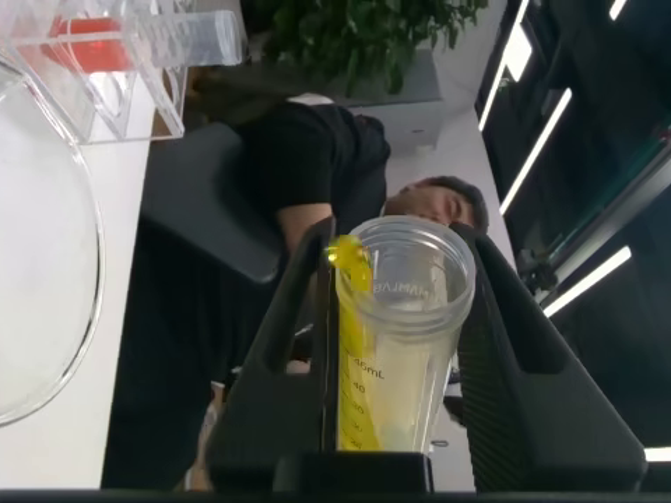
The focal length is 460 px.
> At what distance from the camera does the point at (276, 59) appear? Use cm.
approx. 289.2 cm
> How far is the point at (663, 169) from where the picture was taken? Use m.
approx. 3.205 m
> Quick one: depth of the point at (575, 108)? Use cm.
approx. 453.8 cm
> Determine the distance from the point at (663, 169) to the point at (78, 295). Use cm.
approx. 394.0 cm
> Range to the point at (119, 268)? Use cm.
approx. 36.0 cm
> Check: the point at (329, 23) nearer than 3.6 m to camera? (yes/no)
yes
